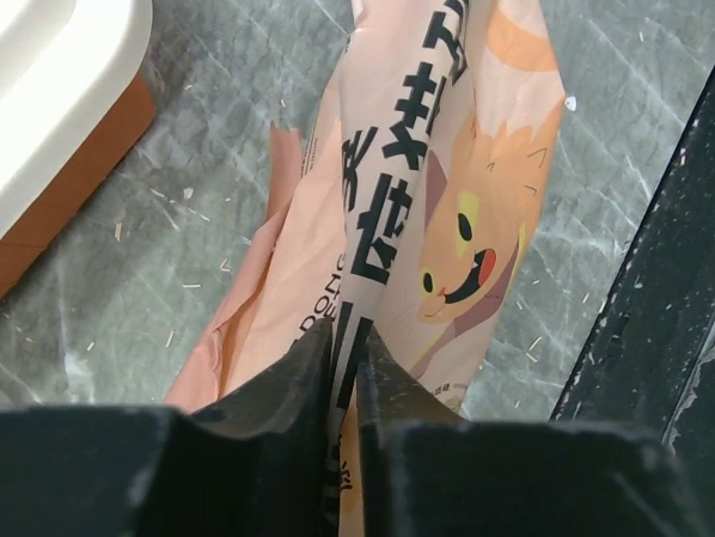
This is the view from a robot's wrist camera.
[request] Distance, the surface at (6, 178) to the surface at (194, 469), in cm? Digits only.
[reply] 17.8
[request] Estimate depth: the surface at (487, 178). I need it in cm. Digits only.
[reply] 17.5
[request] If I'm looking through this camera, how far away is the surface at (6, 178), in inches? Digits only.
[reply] 6.7
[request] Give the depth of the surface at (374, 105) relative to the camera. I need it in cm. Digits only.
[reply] 13.0
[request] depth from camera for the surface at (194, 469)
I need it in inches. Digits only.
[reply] 1.6
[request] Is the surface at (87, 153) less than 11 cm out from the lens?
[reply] No
